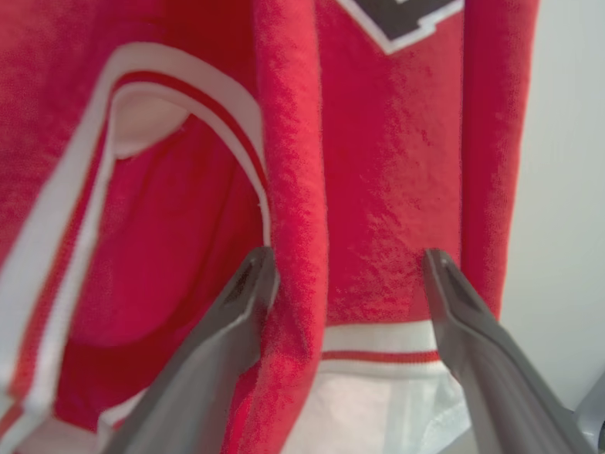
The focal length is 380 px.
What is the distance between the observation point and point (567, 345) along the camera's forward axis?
0.588 metres

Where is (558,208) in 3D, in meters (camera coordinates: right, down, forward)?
(0.376, -0.027, 0.523)

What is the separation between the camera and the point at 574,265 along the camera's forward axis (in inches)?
21.25

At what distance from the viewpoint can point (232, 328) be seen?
0.267 ft

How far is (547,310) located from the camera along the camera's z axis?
582 mm

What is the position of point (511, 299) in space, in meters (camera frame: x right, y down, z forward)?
(0.350, 0.122, 0.604)

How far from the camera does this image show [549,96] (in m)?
0.478

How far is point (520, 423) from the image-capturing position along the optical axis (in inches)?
2.30

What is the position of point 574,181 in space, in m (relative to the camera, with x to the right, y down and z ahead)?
(0.386, -0.064, 0.501)

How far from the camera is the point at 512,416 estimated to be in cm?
6.0

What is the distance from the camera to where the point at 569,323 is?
1.883ft

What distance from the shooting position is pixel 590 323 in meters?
0.558
